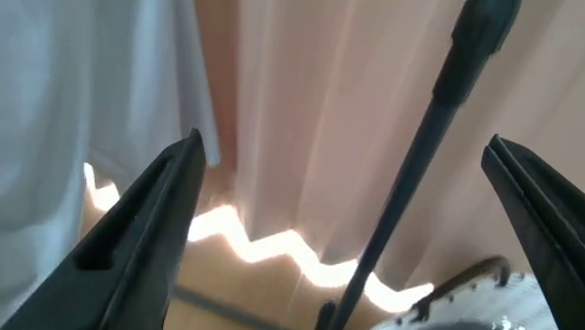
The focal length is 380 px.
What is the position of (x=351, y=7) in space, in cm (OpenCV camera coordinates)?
(8.0, -21.2, 50.9)

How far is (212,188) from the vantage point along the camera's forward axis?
87.6 cm

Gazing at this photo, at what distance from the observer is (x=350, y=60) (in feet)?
1.838

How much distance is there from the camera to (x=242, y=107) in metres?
0.665

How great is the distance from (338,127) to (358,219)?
0.230 m

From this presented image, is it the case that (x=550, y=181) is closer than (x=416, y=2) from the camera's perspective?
Yes

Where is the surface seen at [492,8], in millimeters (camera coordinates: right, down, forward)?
(123, -96, 225)

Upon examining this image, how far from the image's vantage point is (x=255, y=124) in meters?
0.684

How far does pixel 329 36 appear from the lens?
1.783ft

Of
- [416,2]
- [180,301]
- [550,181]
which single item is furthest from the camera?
[180,301]

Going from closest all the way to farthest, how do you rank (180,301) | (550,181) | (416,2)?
(550,181), (416,2), (180,301)

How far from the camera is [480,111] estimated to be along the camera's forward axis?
21.94 inches

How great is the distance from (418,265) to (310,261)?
249 millimetres

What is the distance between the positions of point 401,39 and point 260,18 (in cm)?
20.2

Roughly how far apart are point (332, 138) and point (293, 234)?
0.316 metres

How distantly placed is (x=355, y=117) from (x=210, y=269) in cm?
50.0

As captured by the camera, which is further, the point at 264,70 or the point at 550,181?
the point at 264,70

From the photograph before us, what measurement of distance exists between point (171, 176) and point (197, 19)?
0.508m

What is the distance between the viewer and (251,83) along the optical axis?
62.9cm

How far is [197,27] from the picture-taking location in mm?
579

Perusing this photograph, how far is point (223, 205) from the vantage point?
893 mm

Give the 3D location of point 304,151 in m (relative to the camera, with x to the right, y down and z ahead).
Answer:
(0.023, -0.024, 0.705)

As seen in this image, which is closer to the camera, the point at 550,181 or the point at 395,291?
the point at 550,181
